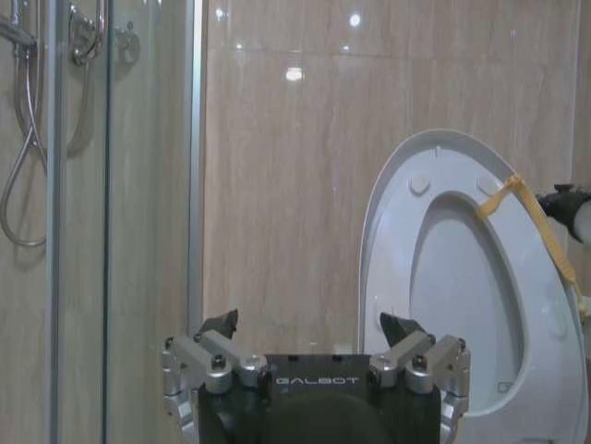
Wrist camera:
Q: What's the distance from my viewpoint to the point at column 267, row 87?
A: 95.3 cm
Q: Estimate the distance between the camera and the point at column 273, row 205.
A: 93.7 cm
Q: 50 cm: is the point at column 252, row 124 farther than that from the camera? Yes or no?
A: yes
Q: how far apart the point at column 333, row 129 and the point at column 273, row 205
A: 26.1 cm
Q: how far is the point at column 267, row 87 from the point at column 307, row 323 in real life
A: 57.0 cm
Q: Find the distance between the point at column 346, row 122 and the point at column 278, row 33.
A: 28.6 cm
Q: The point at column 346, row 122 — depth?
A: 94.2 cm
